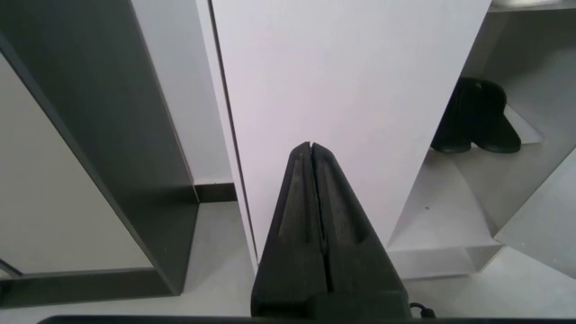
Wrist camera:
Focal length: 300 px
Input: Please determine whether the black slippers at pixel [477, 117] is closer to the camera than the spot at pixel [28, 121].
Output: Nope.
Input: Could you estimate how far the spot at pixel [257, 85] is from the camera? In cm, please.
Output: 28.6 centimeters.
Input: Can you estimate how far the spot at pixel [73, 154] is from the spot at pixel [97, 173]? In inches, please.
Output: 1.7 inches.
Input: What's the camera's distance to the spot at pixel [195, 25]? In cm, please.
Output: 51.4 centimeters.
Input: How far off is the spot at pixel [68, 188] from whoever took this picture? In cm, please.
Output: 38.1 centimeters.
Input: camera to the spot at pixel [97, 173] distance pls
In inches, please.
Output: 14.9 inches.
